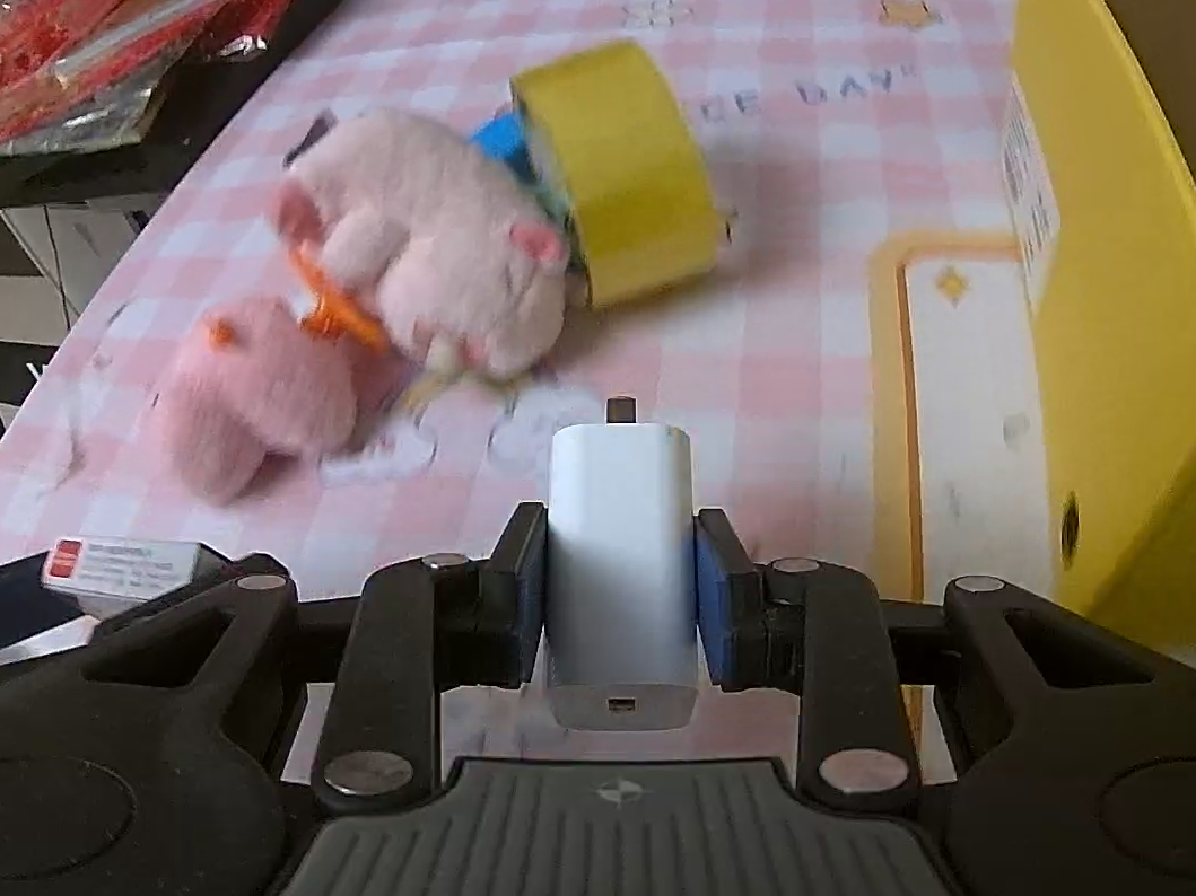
Would a person facing the camera need to reach to their left to get the pink plush toy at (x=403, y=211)?
=> no
Compared with the left side of the image, does the right side show more or less of the pink plush toy?
=> less
